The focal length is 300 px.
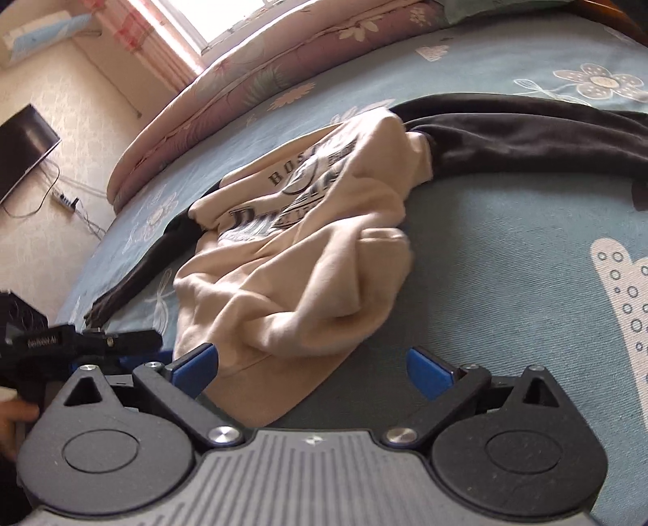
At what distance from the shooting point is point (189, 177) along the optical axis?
0.723 m

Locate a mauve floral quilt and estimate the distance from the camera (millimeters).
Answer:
(251,81), 807 millimeters

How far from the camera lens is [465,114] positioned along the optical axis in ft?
0.790

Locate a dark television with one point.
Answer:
(24, 149)

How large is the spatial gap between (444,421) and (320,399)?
0.467 feet

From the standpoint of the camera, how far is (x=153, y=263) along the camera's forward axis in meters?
0.444

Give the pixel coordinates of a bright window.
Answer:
(227, 15)

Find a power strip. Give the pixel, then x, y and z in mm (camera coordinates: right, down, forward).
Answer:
[65, 198], at (-1613, -514, 1426)

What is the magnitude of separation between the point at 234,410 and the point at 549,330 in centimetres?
21.9

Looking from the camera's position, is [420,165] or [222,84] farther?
[222,84]

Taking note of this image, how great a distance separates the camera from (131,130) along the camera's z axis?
2.010 metres

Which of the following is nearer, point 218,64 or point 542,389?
point 542,389

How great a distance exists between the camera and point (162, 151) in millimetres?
1051

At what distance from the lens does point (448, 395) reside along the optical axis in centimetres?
7.1

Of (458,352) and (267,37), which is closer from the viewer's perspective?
(458,352)

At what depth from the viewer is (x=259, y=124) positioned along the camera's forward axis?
26.43 inches

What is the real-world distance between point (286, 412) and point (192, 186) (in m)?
0.606

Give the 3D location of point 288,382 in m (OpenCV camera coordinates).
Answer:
(-0.017, 0.074, 0.203)

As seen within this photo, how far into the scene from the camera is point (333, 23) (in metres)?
0.653

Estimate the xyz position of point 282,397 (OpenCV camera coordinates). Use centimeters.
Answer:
(-2.1, 8.4, 20.0)

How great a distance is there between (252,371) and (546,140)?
1.018ft
